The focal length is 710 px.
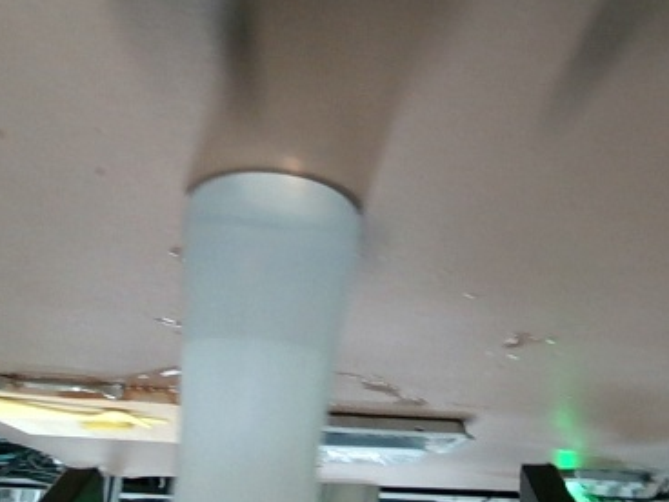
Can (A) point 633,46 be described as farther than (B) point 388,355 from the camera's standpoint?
No

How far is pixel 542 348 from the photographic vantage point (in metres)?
0.48

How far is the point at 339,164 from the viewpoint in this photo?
254 millimetres

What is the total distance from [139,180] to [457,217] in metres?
0.13

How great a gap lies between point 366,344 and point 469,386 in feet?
0.55

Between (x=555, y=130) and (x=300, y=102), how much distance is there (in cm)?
8.2

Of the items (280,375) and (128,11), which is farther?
(280,375)

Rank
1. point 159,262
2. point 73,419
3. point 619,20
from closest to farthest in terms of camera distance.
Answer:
1. point 619,20
2. point 159,262
3. point 73,419

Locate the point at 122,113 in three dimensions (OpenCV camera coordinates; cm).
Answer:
(-6.9, -4.5, 22.9)

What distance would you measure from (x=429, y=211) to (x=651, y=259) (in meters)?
0.11

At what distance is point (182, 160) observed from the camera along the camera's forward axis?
0.844ft

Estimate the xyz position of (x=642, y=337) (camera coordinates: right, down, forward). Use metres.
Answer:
(0.196, 0.055, 0.442)

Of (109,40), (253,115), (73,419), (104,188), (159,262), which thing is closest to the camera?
(109,40)

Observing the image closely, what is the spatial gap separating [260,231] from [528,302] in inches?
7.61

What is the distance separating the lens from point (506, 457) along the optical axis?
1.16 metres

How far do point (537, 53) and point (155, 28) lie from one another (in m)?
0.10

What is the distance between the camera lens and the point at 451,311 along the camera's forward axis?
0.41 m

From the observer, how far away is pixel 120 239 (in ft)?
1.09

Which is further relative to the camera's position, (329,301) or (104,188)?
(104,188)

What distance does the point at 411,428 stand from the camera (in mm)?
769

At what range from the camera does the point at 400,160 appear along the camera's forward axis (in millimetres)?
248

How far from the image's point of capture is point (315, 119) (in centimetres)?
22.5

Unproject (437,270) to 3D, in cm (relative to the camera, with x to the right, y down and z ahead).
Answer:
(5.1, 0.9, 34.6)
